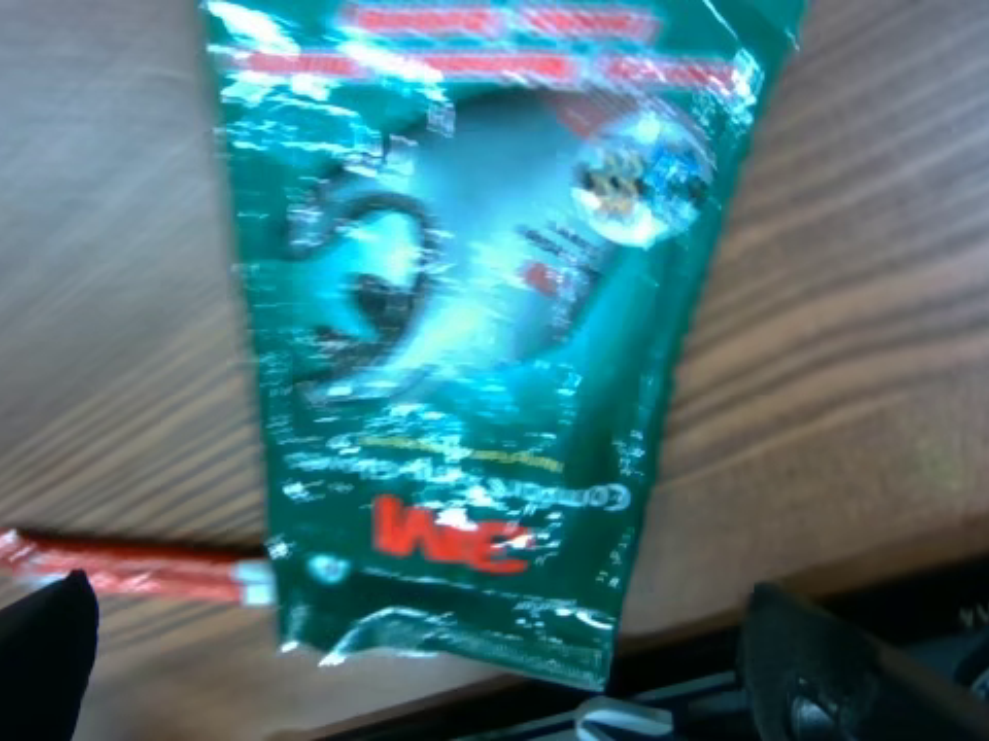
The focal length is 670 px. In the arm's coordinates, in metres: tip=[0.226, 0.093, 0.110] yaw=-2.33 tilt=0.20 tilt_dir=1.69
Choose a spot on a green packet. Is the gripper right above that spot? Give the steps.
Green packet: at (487, 147)
Going straight down, the gripper lands at: (469, 281)
Gap right in the picture ~ 0.002 m
Gap up in the picture ~ 0.037 m
Picture right, in the arm's axes = (cos(yaw), sin(yaw)) = (cos(-2.33), sin(-2.33)) = (-0.688, -0.725)
Picture up, in the arm's axes = (-sin(yaw), cos(yaw)) = (0.725, -0.688)
Move = gap right * picture right + gap up * picture up = 0.002 * (-0.688, -0.725) + 0.037 * (0.725, -0.688) = (0.025, -0.027) m
Goal = tip + move = (0.226, 0.093) + (0.025, -0.027) = (0.251, 0.066) m
Length of the move = sqrt(0.025**2 + (-0.027)**2) = 0.037 m
Lined up (within 0.02 m)? 0.037 >= 0.02, so no
